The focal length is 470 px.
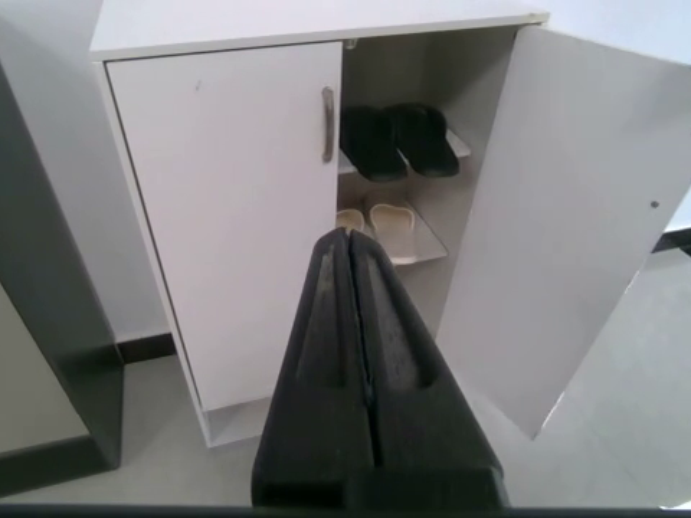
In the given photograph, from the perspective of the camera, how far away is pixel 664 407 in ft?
3.623

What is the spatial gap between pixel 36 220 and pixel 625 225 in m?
0.824

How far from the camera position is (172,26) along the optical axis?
1.620 ft

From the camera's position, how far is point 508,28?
0.632 m

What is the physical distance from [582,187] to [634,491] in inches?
27.08

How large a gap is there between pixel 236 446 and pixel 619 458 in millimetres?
792

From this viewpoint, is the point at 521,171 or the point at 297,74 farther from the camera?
the point at 521,171

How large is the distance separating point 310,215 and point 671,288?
122.6 cm

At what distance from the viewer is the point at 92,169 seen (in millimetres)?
775

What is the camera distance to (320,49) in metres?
0.503

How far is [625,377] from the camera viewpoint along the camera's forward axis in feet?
3.779

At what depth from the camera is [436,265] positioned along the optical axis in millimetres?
924

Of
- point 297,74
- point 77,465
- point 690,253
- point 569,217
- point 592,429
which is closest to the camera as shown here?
point 297,74

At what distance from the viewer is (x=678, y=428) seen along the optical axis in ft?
3.519

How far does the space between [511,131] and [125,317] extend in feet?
2.742

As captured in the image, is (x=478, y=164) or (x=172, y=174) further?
(x=478, y=164)

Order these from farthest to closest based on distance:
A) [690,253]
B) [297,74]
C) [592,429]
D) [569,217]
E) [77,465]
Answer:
[690,253] → [592,429] → [77,465] → [569,217] → [297,74]

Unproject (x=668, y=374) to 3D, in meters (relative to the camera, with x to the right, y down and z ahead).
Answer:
(0.769, 0.278, 1.171)

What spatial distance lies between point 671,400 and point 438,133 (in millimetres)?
885

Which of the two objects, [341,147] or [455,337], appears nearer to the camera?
[341,147]

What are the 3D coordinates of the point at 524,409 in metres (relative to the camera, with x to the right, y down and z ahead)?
(0.317, 0.268, 0.854)

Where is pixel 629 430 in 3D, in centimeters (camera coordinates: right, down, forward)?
(61.2, 37.2, 105.1)

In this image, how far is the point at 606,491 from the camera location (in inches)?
37.29
